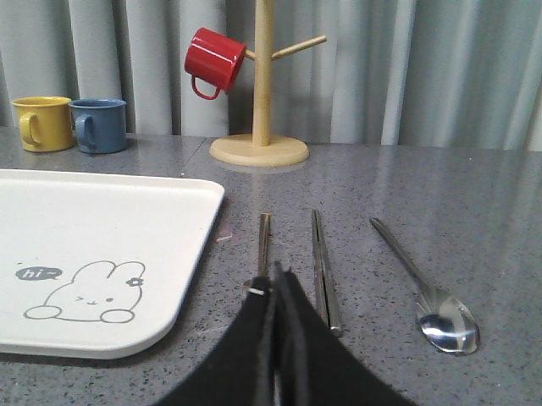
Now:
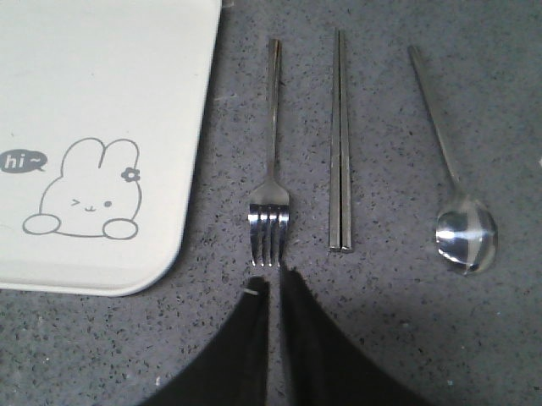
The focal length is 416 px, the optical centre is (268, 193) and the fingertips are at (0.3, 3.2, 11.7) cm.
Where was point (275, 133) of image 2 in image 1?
[265, 260]
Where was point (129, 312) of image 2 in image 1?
[112, 380]
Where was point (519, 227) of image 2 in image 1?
[496, 322]
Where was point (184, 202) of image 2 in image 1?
[181, 295]
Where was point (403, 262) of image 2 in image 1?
[392, 345]
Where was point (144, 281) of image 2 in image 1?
[134, 347]
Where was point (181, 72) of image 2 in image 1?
[189, 227]
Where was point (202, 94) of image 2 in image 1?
[205, 236]
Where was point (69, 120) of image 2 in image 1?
[88, 251]
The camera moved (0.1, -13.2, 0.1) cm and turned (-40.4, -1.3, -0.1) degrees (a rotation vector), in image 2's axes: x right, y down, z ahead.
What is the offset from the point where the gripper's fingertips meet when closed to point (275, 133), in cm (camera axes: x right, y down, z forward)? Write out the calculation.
Same point in image 1: (265, 260)
Lens distortion: small
With the camera's turn undone = (265, 260) rotated by (40.4, 1.3, 0.1) degrees = (275, -59)
Disparity in y = -59 - 133 = -192 px
Pixels from centre = -59 - 193 = -252 px
Depth = (focal length * move down - pixels from centre * move ahead) / disparity = (416 * (-13.2) - (-252) * 0.1) / (-192) = (-5491.2 - (-25.2)) / (-192) = -5466 / (-192) = 28.5 cm
Right of the camera = (x - centre x) * depth / focal length = (275 - 268) * 28.5 / 416 = 0.5 cm
Down from the camera = (y - centre y) * depth / focal length = (133 - 193) * 28.5 / 416 = -4.1 cm
From the fingertips = (right, down, depth) - fingertips = (0.5, -4.1, 28.5) - (0.3, 3.2, 11.7) = (0.2, -7.3, 16.8) cm
If I closed now, would that point be between the fingertips? no
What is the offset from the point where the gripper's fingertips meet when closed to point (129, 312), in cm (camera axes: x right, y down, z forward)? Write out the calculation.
Same point in image 1: (112, 380)
Lens distortion: small
With the camera's turn undone = (112, 380) rotated by (40.4, 1.3, 0.1) degrees = (130, 72)
Disparity in y = 72 - 312 = -240 px
Pixels from centre = 72 - 193 = -121 px
Depth = (focal length * move down - pixels from centre * move ahead) / disparity = (416 * (-13.2) - (-121) * 0.1) / (-240) = (-5491.2 - (-12.1)) / (-240) = -5479.1 / (-240) = 22.8 cm
Right of the camera = (x - centre x) * depth / focal length = (129 - 268) * 22.8 / 416 = -7.6 cm
Down from the camera = (y - centre y) * depth / focal length = (312 - 193) * 22.8 / 416 = 6.5 cm
From the fingertips = (right, down, depth) - fingertips = (-7.6, 6.5, 22.8) - (0.3, 3.2, 11.7) = (-7.9, 3.3, 11.1) cm
If I closed now, would that point be between the fingertips? no
